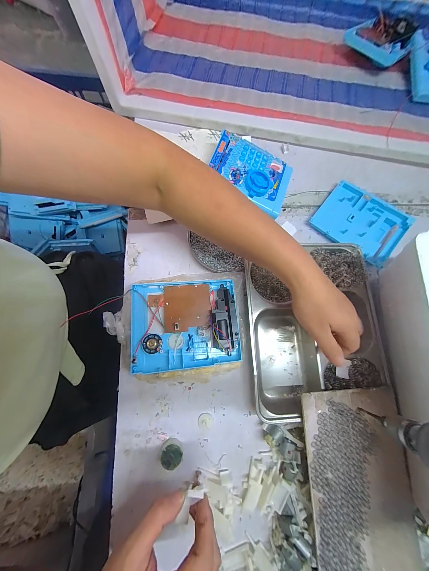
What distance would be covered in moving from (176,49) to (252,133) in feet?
0.978

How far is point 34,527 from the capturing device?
61.3 centimetres

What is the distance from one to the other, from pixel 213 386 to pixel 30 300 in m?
0.277

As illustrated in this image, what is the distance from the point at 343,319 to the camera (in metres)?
0.228

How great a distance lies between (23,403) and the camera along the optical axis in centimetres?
19.7

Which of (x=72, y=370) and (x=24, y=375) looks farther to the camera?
(x=72, y=370)

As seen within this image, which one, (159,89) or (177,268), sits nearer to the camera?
(177,268)

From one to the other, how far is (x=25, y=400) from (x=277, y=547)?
378 mm

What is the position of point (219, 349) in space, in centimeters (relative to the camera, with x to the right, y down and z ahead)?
(0.8, 10.1, 30.5)

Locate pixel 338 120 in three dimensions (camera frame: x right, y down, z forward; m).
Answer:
(0.277, -0.369, 0.433)

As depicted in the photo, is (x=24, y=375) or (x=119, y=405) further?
(x=119, y=405)

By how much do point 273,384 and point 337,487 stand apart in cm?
14.1

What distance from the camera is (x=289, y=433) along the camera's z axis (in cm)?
30.3

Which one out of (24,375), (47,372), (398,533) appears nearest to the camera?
(24,375)

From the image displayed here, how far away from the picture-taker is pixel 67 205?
631 mm

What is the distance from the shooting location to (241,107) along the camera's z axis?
425 mm

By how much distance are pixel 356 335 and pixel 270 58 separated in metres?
0.662

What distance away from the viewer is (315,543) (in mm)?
255

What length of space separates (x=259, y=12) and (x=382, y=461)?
39.70 inches

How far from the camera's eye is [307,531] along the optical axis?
0.264m

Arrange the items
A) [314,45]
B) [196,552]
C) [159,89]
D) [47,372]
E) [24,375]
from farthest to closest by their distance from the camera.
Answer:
[314,45]
[159,89]
[47,372]
[24,375]
[196,552]

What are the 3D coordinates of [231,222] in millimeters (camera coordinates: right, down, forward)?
(20, -74, 226)

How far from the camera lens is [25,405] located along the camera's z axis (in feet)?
0.650
